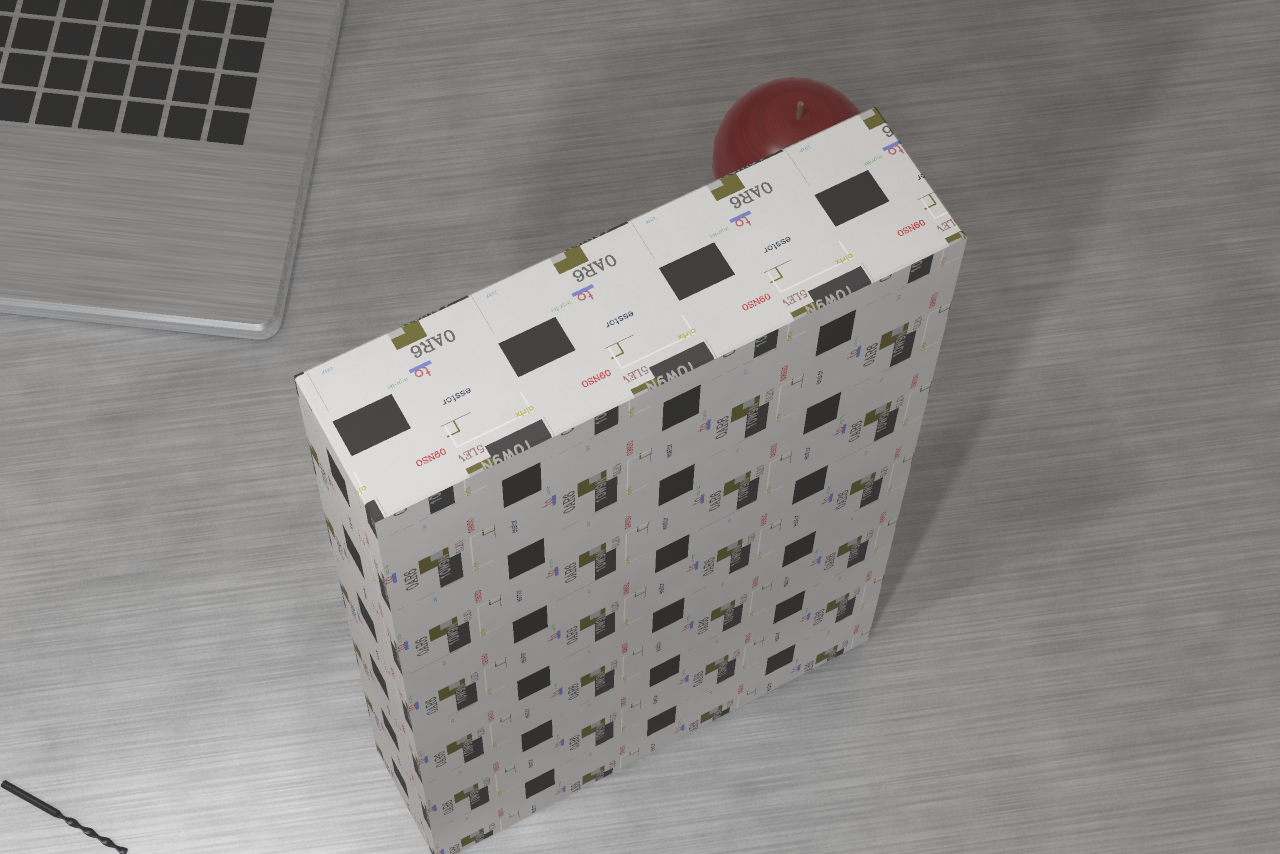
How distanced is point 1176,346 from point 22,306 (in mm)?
490

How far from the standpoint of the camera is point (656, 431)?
76.7 cm

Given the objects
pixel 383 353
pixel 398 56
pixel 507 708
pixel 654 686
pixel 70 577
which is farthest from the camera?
pixel 398 56

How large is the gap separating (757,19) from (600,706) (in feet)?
1.240

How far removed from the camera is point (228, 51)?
45.47 inches

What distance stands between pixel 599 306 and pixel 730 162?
35.2cm

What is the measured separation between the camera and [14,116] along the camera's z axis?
113.8 centimetres

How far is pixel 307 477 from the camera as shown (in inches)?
42.36

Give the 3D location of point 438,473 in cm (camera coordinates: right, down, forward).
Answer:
(-5.6, 1.3, 72.7)

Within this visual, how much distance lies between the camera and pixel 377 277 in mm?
1119

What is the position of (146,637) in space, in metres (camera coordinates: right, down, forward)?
(-0.198, 0.084, 1.043)

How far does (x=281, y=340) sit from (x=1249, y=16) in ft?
1.520

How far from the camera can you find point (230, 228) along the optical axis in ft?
3.658

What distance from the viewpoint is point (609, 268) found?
0.757m

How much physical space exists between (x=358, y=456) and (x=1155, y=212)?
52.2 cm

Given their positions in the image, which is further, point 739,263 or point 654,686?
point 654,686

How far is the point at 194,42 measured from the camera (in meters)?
1.157

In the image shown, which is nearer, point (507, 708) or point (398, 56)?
point (507, 708)

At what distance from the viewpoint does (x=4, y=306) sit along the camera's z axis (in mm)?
1101

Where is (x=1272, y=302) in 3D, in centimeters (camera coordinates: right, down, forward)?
(27.2, -5.4, 112.0)

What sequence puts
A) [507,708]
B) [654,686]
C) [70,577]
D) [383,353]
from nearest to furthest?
[383,353]
[507,708]
[654,686]
[70,577]

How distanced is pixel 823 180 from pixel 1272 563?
380 millimetres
